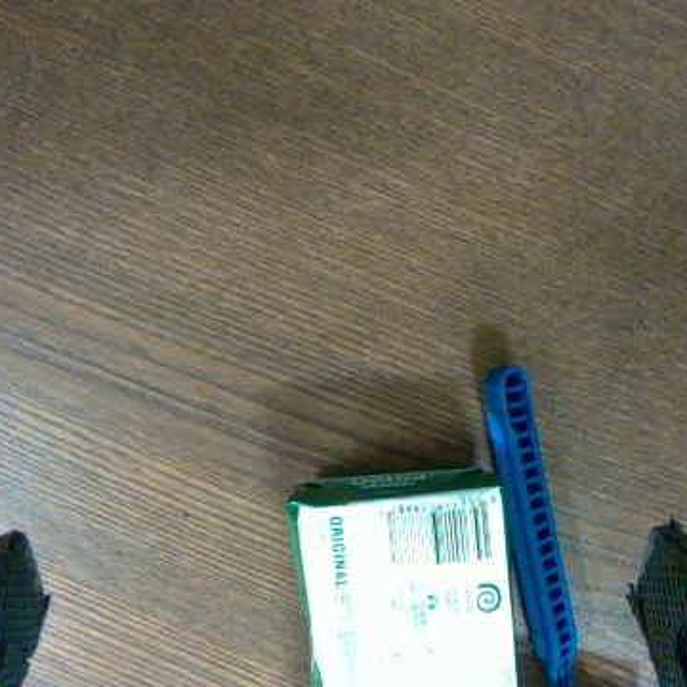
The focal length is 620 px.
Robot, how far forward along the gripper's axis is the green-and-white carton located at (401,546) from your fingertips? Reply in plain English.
The remaining forward travel before the fingers are even with the green-and-white carton located at (401,546) is 4.6 cm.

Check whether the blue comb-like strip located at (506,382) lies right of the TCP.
Yep

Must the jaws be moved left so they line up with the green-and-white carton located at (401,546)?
Nope

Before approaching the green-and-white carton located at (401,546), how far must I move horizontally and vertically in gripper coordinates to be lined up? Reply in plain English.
To line the gripper up with the green-and-white carton located at (401,546) in its own frame, it should move 1.5 cm right and 4.1 cm down.

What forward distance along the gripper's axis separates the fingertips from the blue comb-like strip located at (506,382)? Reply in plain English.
Depth-wise, along the approach, the blue comb-like strip located at (506,382) lies in front of the fingers by 8.1 cm.

